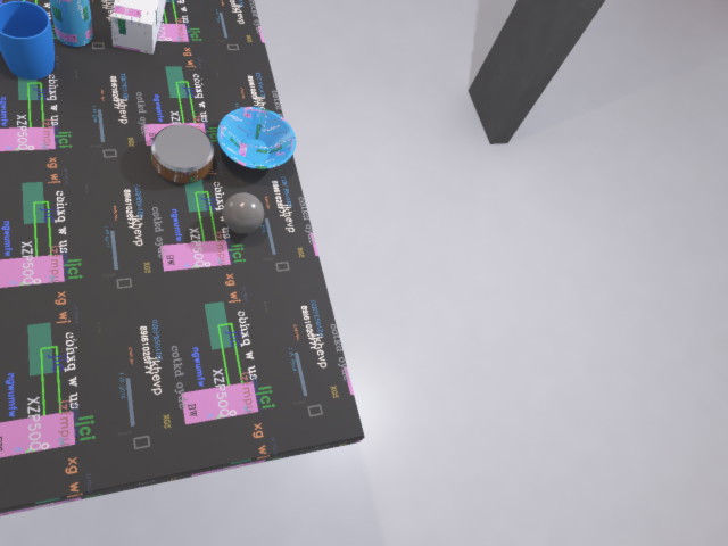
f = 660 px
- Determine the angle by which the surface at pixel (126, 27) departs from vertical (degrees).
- About 0°.
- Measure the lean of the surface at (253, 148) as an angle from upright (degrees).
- About 90°.
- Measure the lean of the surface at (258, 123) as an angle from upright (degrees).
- About 45°.
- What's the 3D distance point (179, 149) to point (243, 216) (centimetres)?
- About 15 cm.
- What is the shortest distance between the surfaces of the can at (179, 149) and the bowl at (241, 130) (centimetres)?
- About 1 cm.
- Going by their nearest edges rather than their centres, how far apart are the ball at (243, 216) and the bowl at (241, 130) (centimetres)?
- About 5 cm.
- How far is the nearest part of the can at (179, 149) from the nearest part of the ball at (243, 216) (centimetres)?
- About 6 cm.
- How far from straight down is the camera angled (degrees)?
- About 32°.
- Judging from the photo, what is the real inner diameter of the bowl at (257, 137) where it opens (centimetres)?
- About 11 cm.
